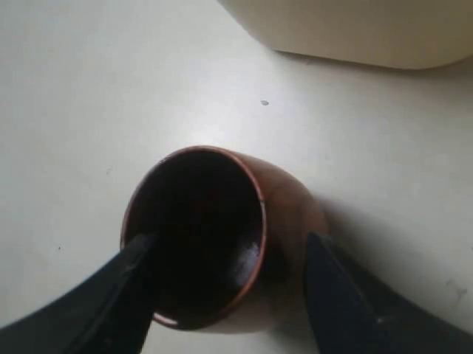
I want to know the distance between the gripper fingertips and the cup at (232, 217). It's 0.072 m.
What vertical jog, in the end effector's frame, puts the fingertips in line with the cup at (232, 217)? Move the gripper 0.023 m down.
